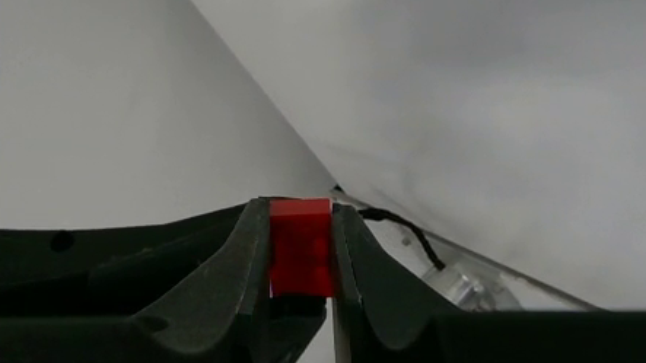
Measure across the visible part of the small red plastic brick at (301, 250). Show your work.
Real span ~ 2.2 cm
Edge pixels: (300, 200), (302, 294)
Apparent span = sqrt((302 - 300)**2 + (294 - 200)**2) = 94 px
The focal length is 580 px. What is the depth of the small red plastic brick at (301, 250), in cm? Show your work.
Depth = focal length * real span / apparent span = 580 * 2.2 / 94 = 13.6 cm
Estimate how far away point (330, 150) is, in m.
0.761
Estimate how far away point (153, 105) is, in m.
0.859
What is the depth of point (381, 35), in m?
0.396
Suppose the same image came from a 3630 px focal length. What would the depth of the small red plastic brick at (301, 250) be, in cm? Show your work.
Depth = focal length * real span / apparent span = 3630 * 2.2 / 94 = 85.0 cm
